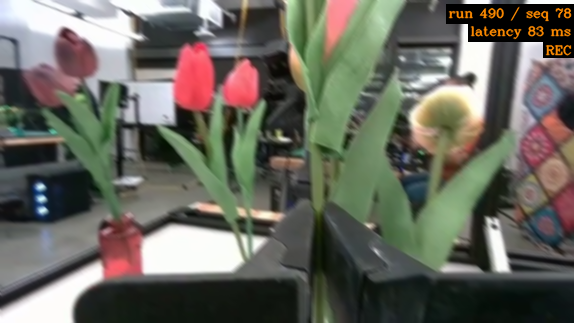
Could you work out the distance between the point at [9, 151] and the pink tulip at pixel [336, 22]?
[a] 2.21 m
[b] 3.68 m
b
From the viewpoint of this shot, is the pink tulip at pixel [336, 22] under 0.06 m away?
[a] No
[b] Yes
a
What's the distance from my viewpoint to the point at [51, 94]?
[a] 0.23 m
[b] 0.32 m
b
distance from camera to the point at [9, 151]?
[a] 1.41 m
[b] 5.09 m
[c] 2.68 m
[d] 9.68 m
c
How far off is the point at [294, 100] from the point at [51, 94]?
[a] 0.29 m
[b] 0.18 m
a
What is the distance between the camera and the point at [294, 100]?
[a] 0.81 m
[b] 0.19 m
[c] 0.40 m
c
